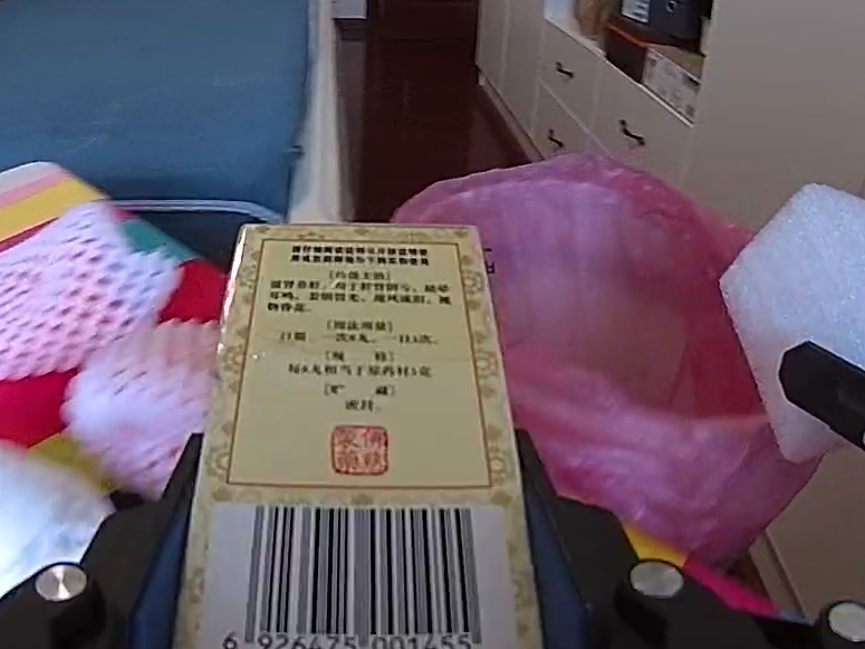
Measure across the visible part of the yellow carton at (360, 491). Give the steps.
Physical size ~ 4.9 cm
Edges: (195, 491), (520, 491)
Size in the image = 520 - 195 = 325 px
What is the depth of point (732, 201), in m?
1.01
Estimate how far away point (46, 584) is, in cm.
7.3
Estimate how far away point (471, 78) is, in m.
3.21
